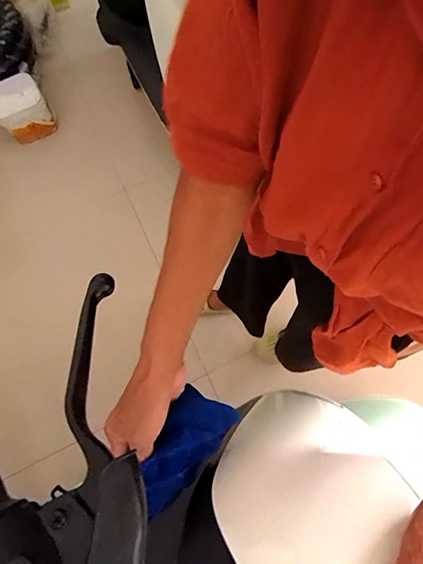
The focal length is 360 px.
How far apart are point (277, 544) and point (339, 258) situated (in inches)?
9.99

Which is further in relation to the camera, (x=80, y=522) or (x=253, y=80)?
(x=253, y=80)

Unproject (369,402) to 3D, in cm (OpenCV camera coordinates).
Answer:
(36.1, 27.1, 82.6)

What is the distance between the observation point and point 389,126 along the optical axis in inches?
7.24

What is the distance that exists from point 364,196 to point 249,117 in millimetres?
103

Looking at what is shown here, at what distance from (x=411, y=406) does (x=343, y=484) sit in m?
0.560

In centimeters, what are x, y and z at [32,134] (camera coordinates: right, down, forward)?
(-75.4, -62.8, 153.5)

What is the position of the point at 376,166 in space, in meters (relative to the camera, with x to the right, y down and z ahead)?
(0.102, -0.071, 0.212)

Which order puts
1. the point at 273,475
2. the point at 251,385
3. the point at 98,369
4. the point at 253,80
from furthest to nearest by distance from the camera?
the point at 98,369 > the point at 251,385 > the point at 273,475 > the point at 253,80

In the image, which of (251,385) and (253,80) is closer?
(253,80)

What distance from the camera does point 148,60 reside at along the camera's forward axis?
4.372 feet

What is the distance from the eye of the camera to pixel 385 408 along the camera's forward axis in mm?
804

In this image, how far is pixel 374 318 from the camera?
35.7 cm

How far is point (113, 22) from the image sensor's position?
4.063 ft

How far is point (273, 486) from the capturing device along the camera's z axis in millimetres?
362

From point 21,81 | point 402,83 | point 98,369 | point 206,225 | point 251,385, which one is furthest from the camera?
point 98,369

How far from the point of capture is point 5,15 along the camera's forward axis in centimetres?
145.6

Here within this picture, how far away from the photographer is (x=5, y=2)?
146.4 cm

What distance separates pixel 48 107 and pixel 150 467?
161.6cm

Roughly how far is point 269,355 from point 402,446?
1.607 feet

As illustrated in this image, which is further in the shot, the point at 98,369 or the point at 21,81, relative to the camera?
the point at 98,369

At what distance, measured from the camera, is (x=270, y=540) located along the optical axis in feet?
1.094

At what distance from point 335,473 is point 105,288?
0.283m
